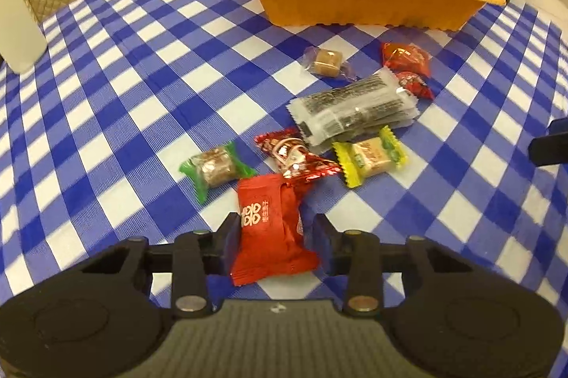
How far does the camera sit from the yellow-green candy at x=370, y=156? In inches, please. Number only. 7.2
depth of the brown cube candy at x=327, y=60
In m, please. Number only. 0.231
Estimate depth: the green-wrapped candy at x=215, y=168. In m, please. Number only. 0.182
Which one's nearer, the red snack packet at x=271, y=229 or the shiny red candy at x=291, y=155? red snack packet
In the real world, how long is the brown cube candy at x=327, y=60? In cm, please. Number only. 4.0
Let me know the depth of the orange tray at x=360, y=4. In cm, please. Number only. 24.5
